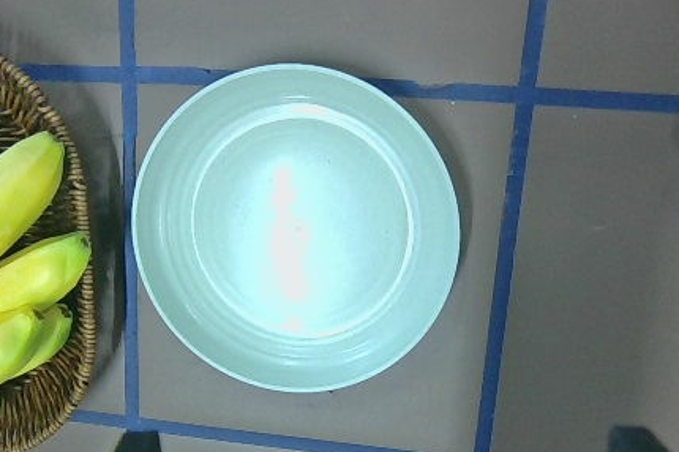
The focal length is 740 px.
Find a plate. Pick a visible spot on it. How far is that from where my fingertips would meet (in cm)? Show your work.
Where the fingertips would meet: at (382, 444), depth ≈ 15.9 cm
Plate: at (297, 231), depth ≈ 45.1 cm
Forward = object depth - fingertip depth = 45.1 - 15.9 = 29.2 cm
Right of the fingertips ≈ -3.1 cm
Down from the fingertips ≈ -5.9 cm
Total distance = sqrt(forward^2 + right^2 + down^2) = sqrt(29.2^2 + (-3.1)^2 + (-5.9)^2) = 30.0 cm
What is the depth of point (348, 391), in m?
0.48
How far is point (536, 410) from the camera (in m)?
0.47
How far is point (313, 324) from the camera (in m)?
0.46
